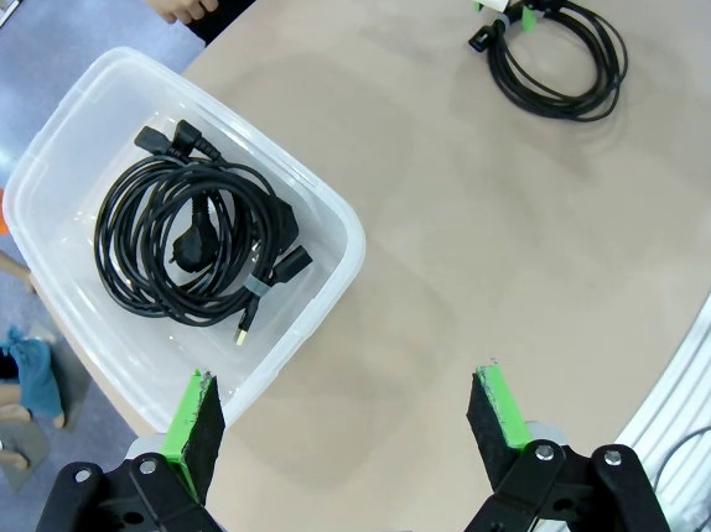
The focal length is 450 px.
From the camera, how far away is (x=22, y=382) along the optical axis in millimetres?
1239

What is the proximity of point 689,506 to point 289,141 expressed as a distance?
69.7 cm

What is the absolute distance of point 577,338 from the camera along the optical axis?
0.362 m

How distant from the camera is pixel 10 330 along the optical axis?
132.0 cm

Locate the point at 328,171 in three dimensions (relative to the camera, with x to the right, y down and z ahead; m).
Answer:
(-0.025, -0.090, 0.421)

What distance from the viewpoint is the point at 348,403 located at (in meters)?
0.381

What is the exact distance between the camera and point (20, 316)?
1485mm

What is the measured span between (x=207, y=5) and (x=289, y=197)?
0.460 meters

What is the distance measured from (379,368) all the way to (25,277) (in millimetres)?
1584

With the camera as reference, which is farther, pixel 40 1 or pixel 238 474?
pixel 40 1

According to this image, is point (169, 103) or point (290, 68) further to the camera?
point (290, 68)

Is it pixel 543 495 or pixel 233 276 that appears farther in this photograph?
pixel 233 276

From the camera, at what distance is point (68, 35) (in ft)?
5.625

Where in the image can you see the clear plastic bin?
(321, 293)

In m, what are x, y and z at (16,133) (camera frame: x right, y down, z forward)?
(-1.635, -0.645, 1.663)

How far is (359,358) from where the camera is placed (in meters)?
0.387

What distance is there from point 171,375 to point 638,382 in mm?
427

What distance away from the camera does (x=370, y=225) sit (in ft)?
1.331
